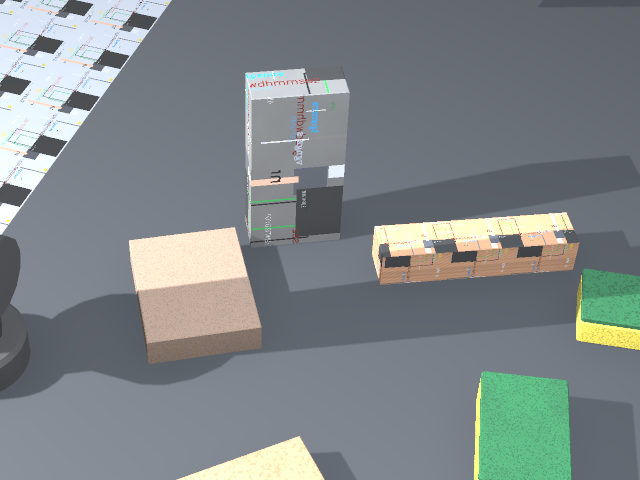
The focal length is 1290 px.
<question>How far is the box at (474, 248) from me, looking through this camera (cm)? Reply in plain English.</question>
<answer>The camera is 117.7 centimetres from the box at (474, 248).</answer>
<question>What's the depth to the spot at pixel (160, 430) (cm)? Reply in plain English.</question>
<answer>Roughly 105.9 centimetres from the viewpoint.</answer>
<question>What's the front-to-back distance from the spot at pixel (525, 461) to the spot at pixel (207, 239), relative to the camera (cm)? Reply in plain English.</question>
<answer>18.0 centimetres more distance.</answer>
<question>How far is the spot at pixel (473, 257) from where the picture was taken (cm)? Reply in plain English.</question>
<answer>Somewhere near 118.2 centimetres.</answer>
